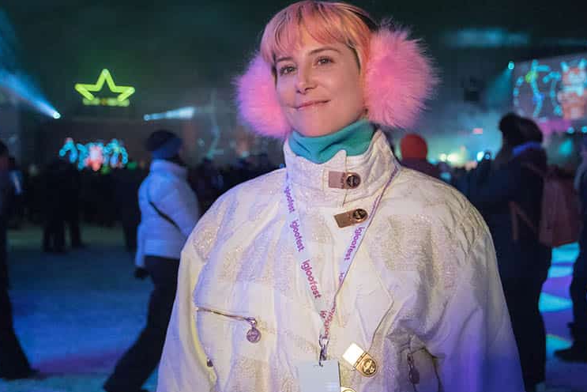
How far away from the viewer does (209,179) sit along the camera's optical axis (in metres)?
15.6

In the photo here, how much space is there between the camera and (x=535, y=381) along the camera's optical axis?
429 cm

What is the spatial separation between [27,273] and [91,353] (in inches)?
202

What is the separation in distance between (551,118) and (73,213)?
24.2 m

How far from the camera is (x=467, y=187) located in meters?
4.39

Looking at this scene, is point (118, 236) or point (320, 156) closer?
point (320, 156)

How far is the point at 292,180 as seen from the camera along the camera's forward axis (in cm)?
169

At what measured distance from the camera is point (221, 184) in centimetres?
1571

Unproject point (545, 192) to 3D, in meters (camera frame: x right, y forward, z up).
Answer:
(1.78, 4.36, 0.02)

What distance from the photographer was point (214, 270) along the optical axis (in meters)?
1.67

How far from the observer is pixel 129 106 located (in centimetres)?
4379

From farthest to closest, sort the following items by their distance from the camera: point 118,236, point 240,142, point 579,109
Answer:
1. point 240,142
2. point 579,109
3. point 118,236

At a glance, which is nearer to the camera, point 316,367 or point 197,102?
point 316,367

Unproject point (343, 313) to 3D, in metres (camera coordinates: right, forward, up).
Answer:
(0.12, 1.49, -0.27)

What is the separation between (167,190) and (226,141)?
36.8 metres

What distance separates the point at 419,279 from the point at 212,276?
0.54m

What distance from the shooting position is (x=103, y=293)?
8340 mm

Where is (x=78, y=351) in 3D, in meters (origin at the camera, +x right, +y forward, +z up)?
(-1.90, 5.78, -1.37)

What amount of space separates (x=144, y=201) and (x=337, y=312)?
10.7 feet

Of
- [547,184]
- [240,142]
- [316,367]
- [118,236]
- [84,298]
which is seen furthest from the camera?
[240,142]

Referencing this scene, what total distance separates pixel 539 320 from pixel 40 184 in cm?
1515

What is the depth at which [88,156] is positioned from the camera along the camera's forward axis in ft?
130

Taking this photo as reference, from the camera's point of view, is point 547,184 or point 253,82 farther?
point 547,184
